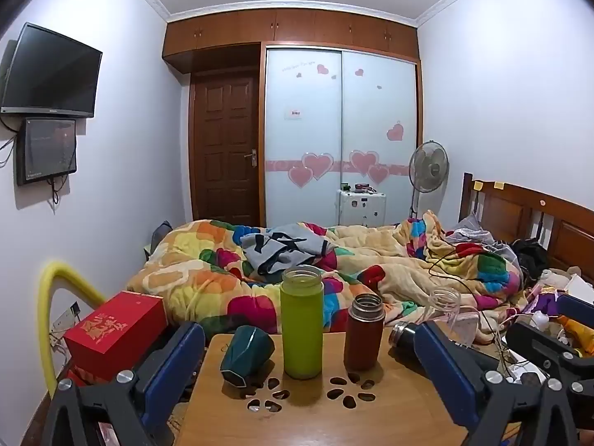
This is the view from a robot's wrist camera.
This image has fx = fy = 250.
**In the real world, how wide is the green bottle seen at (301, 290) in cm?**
5.9

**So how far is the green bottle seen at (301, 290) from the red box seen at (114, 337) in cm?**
43.0

